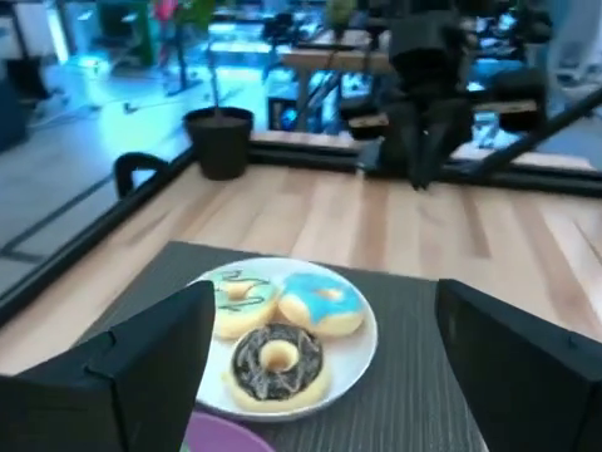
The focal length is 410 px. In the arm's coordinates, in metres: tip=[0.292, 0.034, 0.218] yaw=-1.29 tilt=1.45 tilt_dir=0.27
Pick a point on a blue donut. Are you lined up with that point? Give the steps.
Blue donut: pixel (329, 296)
Going straight down, the gripper lands: below the image
Gap right in the image ≈ 0.029 m
Gap up in the image ≈ 0.217 m
Image right, in the arm's axes = (cos(yaw), sin(yaw)) = (cos(-1.29), sin(-1.29)) = (0.277, -0.961)
Image up, in the arm's axes = (-sin(yaw), cos(yaw)) = (0.961, 0.277)
Move = gap right × image right + gap up × image up = 0.029 × (0.277, -0.961) + 0.217 × (0.961, 0.277) = (0.217, 0.032) m
Target = tip + move = (0.292, 0.034) + (0.217, 0.032) = (0.509, 0.066) m
Distance to move = √(0.217² + 0.032²) = 0.219 m
Lined up (within 0.02 m)? 0.219 ≥ 0.02, so no
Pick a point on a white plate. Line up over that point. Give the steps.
White plate: pixel (348, 350)
Going straight down, the gripper lands: below the image
Gap right in the image ≈ 0.046 m
Gap up in the image ≈ 0.186 m
Image right, in the arm's axes = (cos(yaw), sin(yaw)) = (cos(-1.29), sin(-1.29)) = (0.277, -0.961)
Image up, in the arm's axes = (-sin(yaw), cos(yaw)) = (0.961, 0.277)
Move = gap right × image right + gap up × image up = 0.046 × (0.277, -0.961) + 0.186 × (0.961, 0.277) = (0.191, 0.007) m
Target = tip + move = (0.292, 0.034) + (0.191, 0.007) = (0.483, 0.041) m
Distance to move = √(0.191² + 0.007²) = 0.191 m
Lined up before moving (within 0.02 m)? 0.191 ≥ 0.02, so no
